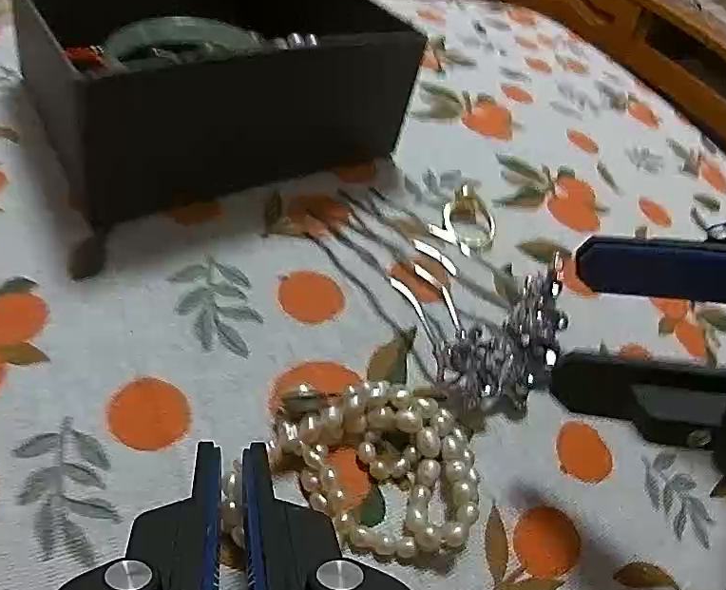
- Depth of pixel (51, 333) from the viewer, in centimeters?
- 14.5 cm
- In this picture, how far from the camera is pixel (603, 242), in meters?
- 0.170 m
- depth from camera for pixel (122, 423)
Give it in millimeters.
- 134 mm
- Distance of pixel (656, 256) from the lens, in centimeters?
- 16.1 cm
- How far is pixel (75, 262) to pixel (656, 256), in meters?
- 0.177 m
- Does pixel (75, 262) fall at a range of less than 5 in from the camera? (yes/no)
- no
